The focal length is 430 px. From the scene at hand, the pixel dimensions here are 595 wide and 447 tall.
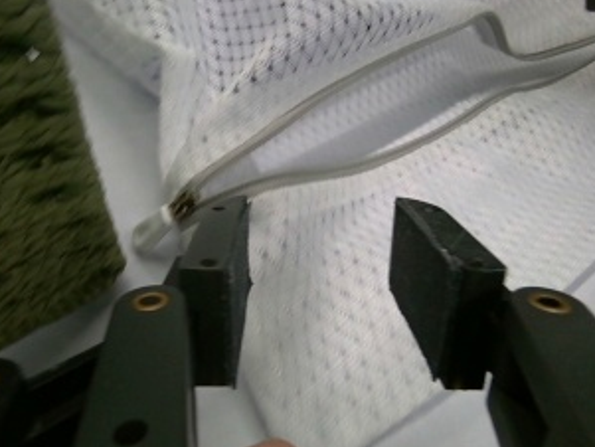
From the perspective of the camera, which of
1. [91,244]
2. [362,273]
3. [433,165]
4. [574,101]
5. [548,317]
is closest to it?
[548,317]

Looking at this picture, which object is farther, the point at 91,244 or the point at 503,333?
the point at 91,244

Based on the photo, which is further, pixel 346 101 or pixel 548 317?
pixel 346 101

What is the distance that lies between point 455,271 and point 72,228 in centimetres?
8.9

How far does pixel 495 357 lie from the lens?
2.72 inches

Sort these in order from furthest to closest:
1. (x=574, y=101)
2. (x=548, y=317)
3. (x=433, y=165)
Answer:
(x=574, y=101) → (x=433, y=165) → (x=548, y=317)

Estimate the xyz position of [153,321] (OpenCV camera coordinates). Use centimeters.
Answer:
(-2.1, 1.5, 6.3)

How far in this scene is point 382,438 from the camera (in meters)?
0.12

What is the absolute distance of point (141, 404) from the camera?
0.162 ft

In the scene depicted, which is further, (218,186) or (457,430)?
(218,186)

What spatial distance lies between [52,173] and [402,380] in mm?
113

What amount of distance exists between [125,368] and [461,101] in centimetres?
22.2

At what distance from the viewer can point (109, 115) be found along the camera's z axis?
18.1 centimetres

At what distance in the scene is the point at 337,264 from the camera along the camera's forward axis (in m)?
0.15

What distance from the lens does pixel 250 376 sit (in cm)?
12.6

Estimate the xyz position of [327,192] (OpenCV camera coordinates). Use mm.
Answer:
(12, -12, 174)

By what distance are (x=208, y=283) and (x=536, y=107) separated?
0.23 metres

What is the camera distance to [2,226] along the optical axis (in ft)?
0.30

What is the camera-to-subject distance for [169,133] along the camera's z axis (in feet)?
0.54

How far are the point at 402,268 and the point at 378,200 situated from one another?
0.09 metres

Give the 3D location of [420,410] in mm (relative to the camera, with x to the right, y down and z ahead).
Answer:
(37, 56, 129)

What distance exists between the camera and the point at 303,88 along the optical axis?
7.38 inches
